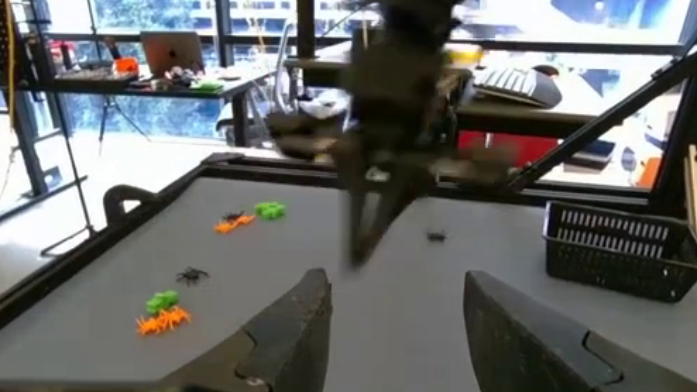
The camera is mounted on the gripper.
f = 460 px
Which is farther out, point (148,227) or point (144,76)?
(A) point (148,227) (B) point (144,76)
(B)
Can you tell how far point (9,202) is from the camera?
(A) 127.3 cm (B) 252.8 cm
(B)
I need to know: is point (247,74) over 100 cm from the camera?
(A) Yes (B) No
(A)
